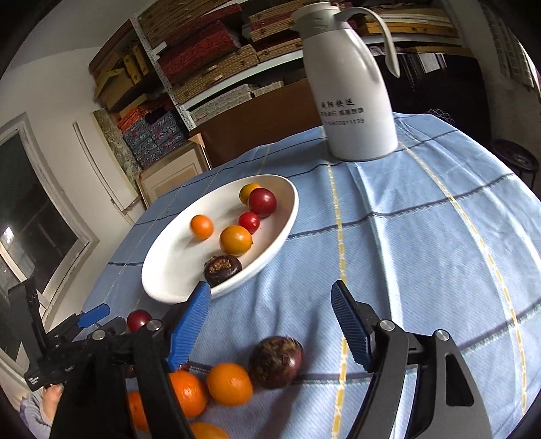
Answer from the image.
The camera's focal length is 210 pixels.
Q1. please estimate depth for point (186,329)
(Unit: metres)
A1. roughly 0.081 metres

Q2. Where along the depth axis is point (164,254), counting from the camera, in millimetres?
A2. roughly 314 millimetres

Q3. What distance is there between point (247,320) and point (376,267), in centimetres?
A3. roughly 13.2 centimetres

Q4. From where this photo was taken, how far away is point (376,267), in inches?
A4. roughly 6.8 inches

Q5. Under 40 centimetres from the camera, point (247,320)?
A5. yes

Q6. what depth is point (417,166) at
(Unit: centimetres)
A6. roughly 25.0 centimetres

